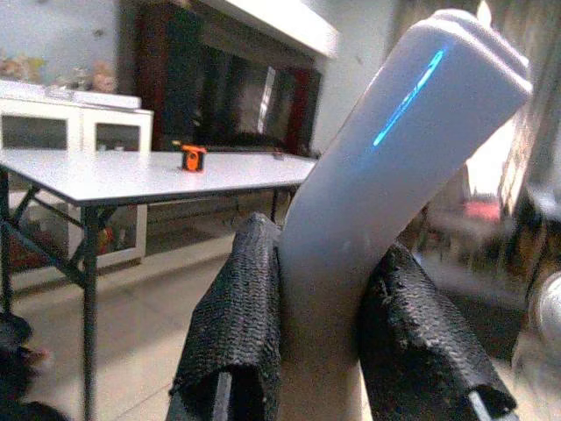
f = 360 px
### distance camera the spot at (323, 360)
a) 0.039 meters b) 0.079 meters
b) 0.079 meters

### What's the camera's distance to the spot at (465, 103)?
a) 0.130 meters b) 0.031 meters c) 0.015 meters d) 0.063 meters
d) 0.063 meters

### From the viewpoint of this shot, is the spot at (303, 186) under 0.05 meters away?
a) Yes b) No
b) No

### quick q: the spot at (452, 80) under 0.1 meters from the cam?
a) No b) Yes
b) Yes

### How far into the scene is the spot at (365, 100), counting from the camera?
a) 0.044 meters b) 0.070 meters
b) 0.070 meters

### Estimate the camera's range to the spot at (316, 258).
a) 0.072 meters b) 0.042 meters
a) 0.072 meters

### Distance of the spot at (410, 288) from the lens?
a) 0.139 meters b) 0.097 meters c) 0.067 meters d) 0.047 meters
c) 0.067 meters

